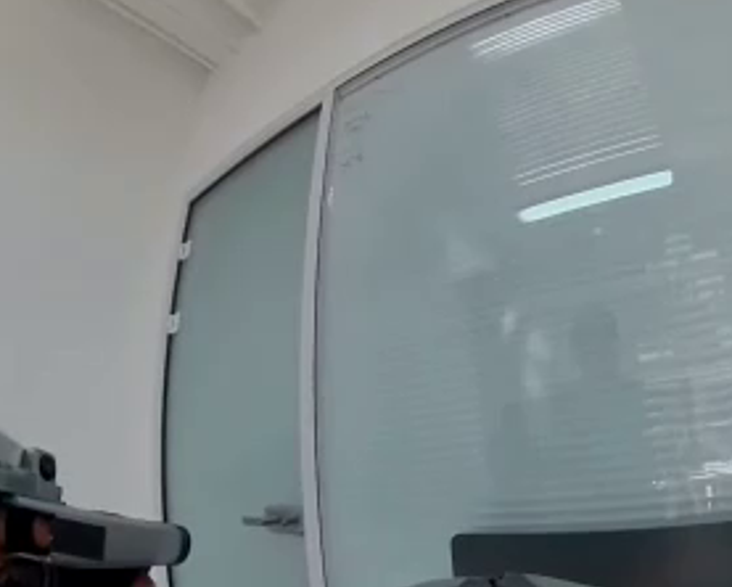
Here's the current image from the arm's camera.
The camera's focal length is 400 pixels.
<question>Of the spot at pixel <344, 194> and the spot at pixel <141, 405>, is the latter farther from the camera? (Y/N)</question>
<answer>Y</answer>
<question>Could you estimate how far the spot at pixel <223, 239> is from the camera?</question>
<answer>approximately 1.67 metres</answer>
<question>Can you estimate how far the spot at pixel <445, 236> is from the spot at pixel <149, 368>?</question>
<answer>approximately 1.48 metres</answer>
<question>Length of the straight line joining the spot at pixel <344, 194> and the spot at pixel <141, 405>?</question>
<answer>approximately 1.25 metres</answer>
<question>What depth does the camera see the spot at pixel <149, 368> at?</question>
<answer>approximately 1.76 metres</answer>
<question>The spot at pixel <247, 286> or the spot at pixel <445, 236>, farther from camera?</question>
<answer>the spot at pixel <247, 286></answer>
